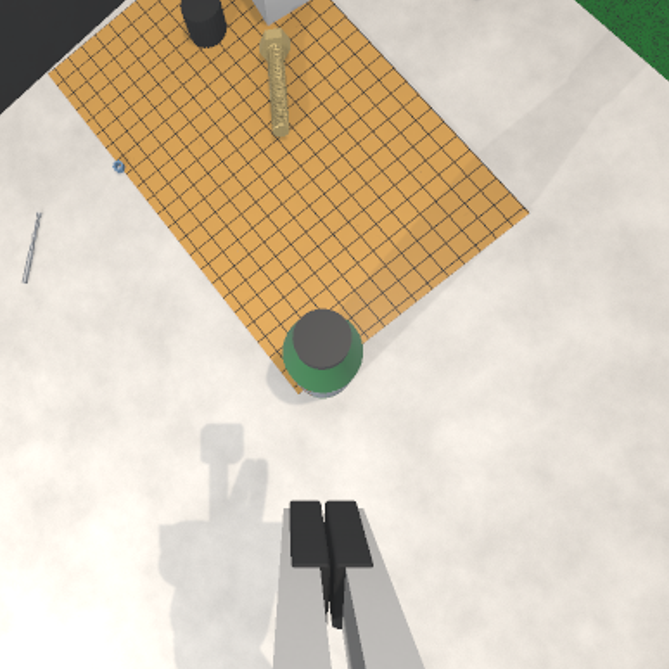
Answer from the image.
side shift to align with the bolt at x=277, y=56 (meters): left: 0.015
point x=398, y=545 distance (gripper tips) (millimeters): 282
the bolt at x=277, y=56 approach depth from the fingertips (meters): 0.362
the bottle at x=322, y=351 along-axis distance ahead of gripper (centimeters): 11.8
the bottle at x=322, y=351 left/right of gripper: right
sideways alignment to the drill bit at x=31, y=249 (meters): left: 0.252
